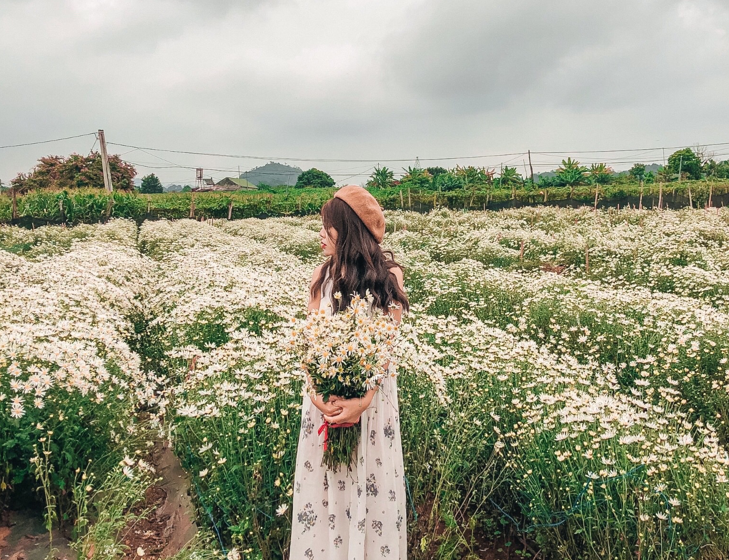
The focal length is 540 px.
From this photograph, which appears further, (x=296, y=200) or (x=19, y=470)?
(x=296, y=200)

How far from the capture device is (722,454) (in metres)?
3.00

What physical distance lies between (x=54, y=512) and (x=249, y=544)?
1.01 metres

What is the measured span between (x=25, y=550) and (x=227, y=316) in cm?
268

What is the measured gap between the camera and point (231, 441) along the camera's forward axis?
3.13 metres

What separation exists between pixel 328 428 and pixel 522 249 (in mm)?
10645

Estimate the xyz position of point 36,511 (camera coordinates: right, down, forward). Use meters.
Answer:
(-2.07, 1.47, 3.54)

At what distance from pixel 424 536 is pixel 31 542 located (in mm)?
2311

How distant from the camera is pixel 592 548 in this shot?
2.88m

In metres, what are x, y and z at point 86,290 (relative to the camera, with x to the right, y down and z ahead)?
(-3.09, 0.12, 6.22)

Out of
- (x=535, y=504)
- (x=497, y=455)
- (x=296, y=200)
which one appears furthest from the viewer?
(x=296, y=200)

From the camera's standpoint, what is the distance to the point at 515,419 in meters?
3.97

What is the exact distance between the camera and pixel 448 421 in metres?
3.66

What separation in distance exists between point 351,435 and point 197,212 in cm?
3606

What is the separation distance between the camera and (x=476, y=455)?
3.64m

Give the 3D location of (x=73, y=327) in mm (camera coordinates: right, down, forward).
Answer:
(-2300, 378, 4413)

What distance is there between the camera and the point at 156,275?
9.64 metres

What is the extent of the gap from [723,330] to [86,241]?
14.8 m

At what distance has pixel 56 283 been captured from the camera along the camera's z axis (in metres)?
6.53

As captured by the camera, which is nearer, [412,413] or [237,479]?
[237,479]

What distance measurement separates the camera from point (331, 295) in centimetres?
281

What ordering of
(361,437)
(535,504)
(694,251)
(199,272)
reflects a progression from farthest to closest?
(694,251) → (199,272) → (535,504) → (361,437)

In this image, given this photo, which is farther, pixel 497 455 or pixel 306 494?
pixel 497 455
